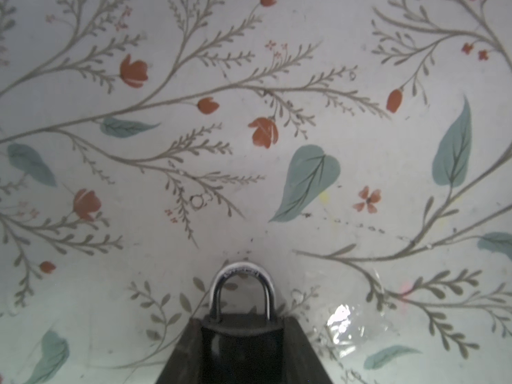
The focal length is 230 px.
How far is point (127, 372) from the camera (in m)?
0.101
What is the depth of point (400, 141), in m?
0.092
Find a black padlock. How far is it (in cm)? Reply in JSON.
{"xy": [242, 338], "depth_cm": 8.1}
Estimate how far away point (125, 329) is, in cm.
9.9
